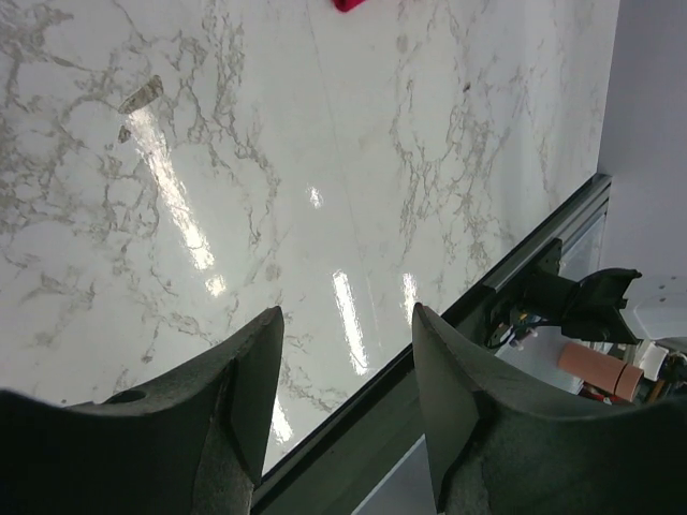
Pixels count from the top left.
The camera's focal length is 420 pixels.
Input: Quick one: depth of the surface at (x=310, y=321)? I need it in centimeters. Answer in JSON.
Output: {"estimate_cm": 33.4}
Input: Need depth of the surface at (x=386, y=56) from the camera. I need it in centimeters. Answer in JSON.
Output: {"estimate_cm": 30.5}
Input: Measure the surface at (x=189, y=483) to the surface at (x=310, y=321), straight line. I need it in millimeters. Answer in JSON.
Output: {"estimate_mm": 269}
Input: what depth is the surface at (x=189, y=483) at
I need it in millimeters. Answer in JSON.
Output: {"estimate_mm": 66}
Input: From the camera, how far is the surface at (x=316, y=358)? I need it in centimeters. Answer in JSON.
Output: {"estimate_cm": 35.1}
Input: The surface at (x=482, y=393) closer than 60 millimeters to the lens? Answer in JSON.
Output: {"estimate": false}
